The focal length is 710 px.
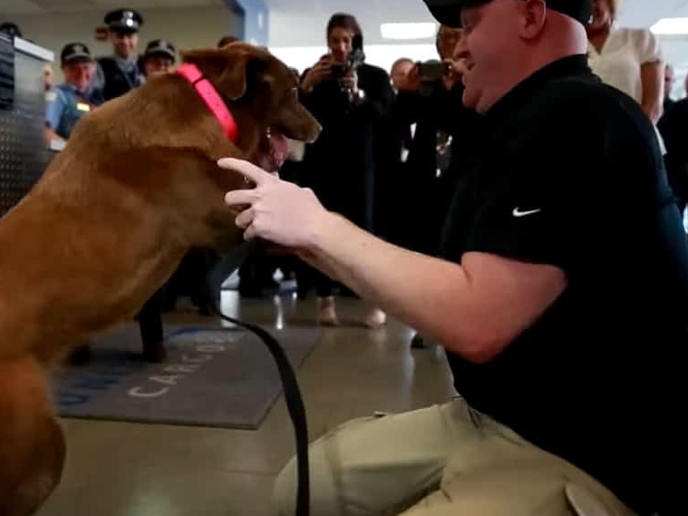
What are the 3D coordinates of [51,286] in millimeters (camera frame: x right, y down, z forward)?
(-544, 52, 1279)

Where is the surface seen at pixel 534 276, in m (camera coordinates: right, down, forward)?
(0.30, 0.03, 1.17)

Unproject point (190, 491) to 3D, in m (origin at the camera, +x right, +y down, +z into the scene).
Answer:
(-0.43, 0.66, 1.97)

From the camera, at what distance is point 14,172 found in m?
3.21

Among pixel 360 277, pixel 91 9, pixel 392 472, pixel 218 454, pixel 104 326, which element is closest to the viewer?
pixel 360 277

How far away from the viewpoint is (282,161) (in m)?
2.08

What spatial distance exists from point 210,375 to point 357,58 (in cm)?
196

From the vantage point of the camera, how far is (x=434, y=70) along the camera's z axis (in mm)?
3787

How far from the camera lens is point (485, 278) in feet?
3.79

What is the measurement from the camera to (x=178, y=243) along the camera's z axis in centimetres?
152

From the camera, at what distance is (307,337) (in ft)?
13.6

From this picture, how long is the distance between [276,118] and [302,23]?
9.96m

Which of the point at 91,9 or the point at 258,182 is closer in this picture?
the point at 258,182

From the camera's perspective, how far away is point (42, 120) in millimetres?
3479

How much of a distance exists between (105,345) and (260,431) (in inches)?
65.5

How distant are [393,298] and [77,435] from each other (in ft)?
5.45

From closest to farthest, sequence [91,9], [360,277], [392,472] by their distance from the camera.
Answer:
[360,277] → [392,472] → [91,9]

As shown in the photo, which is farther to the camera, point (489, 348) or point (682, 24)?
point (682, 24)

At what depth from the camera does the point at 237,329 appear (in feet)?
14.4

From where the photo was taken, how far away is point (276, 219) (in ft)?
3.72

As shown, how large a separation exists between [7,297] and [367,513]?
97cm

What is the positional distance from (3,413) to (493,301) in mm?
832

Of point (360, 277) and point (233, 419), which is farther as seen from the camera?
point (233, 419)
